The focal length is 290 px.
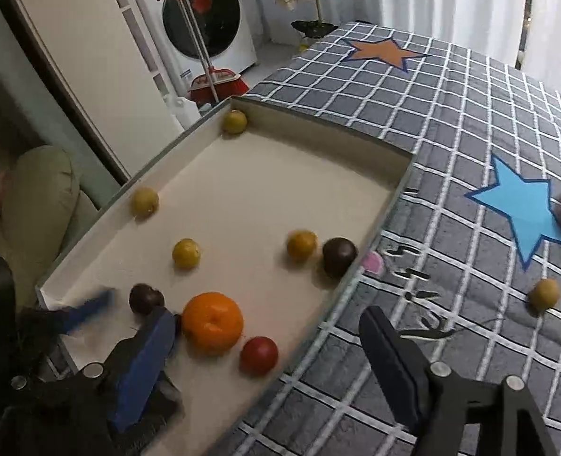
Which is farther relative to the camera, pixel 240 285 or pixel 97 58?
pixel 97 58

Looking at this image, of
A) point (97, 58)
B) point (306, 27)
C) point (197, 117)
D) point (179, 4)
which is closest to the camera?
point (97, 58)

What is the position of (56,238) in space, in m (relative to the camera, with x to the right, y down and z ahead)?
(-0.471, 0.020, 0.479)

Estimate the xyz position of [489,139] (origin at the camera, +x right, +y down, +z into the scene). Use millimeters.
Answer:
(238, -101, 256)

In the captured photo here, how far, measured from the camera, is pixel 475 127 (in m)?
0.269

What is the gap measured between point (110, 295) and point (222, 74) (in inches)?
46.49

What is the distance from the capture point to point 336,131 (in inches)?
9.73

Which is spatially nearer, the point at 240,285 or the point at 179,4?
the point at 240,285

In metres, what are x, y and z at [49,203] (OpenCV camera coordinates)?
(-0.466, -0.054, 0.450)

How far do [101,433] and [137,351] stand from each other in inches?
1.24

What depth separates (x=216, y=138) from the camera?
12.08 inches

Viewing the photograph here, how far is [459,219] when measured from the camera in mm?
209

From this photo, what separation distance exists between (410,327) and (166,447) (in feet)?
0.599

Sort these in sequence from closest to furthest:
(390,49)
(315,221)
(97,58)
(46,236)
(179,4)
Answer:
(315,221), (390,49), (46,236), (97,58), (179,4)

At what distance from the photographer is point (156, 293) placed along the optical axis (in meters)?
0.189

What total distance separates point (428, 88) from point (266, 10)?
180.8 centimetres

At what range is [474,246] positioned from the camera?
0.194 metres

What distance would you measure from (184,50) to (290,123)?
1.200 metres

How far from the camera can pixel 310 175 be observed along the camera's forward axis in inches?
10.09

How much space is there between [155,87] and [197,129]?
2.420 feet

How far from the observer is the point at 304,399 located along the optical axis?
0.512ft

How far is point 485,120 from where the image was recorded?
275mm

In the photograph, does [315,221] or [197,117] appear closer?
[315,221]
